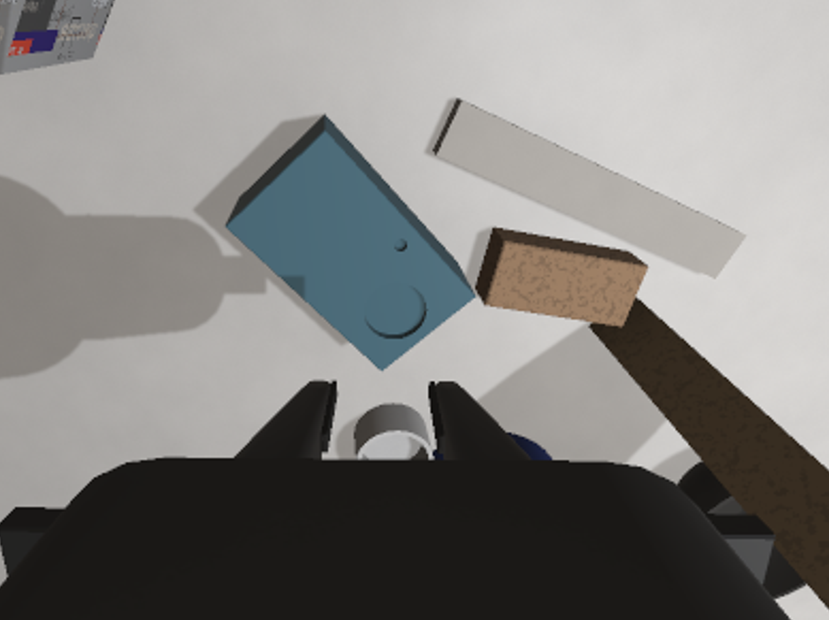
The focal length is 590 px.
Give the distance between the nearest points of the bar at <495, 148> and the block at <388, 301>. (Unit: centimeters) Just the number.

2.5

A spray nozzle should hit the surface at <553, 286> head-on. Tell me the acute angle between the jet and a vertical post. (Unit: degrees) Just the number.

0

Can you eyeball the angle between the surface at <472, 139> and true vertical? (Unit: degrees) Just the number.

90

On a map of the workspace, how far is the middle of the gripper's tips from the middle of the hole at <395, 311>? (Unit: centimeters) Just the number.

3.0

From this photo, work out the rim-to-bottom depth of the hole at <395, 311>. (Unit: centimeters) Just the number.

0.4

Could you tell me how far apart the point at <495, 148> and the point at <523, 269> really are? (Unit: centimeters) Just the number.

5.7

